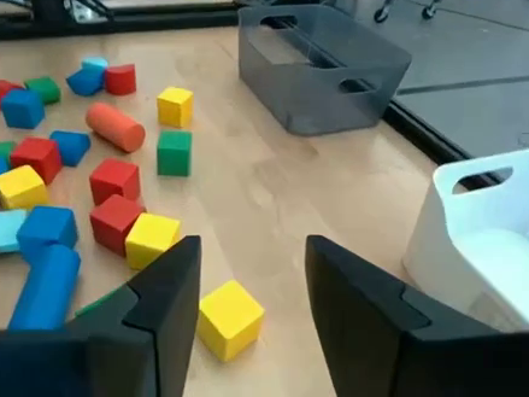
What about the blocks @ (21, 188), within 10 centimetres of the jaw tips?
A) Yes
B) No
B) No
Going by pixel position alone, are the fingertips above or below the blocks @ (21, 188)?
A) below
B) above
A) below
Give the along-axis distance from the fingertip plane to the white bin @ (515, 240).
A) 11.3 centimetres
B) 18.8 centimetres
B) 18.8 centimetres
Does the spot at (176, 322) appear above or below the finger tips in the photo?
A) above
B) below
B) below
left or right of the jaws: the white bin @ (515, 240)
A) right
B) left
A) right
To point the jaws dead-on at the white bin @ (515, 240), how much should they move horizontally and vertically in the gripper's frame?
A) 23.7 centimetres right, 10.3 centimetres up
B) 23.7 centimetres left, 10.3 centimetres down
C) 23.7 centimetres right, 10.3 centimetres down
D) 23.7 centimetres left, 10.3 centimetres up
C) 23.7 centimetres right, 10.3 centimetres down
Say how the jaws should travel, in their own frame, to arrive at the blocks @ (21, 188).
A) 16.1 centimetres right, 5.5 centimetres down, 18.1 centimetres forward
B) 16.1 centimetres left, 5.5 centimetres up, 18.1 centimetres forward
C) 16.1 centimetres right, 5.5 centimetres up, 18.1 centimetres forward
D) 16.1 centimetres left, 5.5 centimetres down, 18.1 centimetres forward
D) 16.1 centimetres left, 5.5 centimetres down, 18.1 centimetres forward
